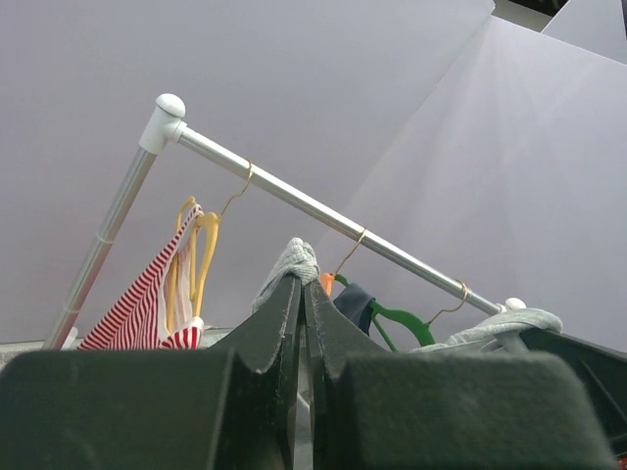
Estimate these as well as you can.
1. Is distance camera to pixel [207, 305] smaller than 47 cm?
no
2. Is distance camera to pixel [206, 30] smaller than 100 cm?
yes
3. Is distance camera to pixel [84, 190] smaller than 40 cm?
no
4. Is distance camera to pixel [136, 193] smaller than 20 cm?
no
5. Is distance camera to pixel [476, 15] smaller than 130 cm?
yes
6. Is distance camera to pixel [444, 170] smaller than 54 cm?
no
